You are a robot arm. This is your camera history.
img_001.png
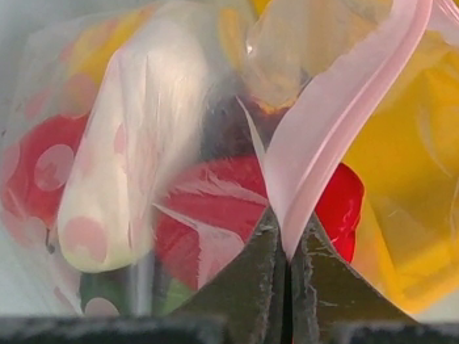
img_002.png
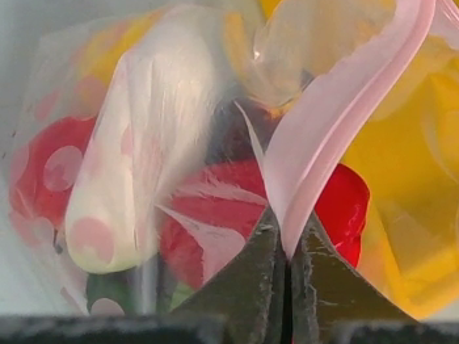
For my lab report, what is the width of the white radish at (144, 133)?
around 5.1 cm
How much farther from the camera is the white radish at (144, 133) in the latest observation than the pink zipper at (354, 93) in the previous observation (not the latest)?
12.6 cm
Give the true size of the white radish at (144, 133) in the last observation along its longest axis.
around 14.1 cm
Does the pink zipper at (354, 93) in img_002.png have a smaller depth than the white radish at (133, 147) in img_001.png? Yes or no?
yes
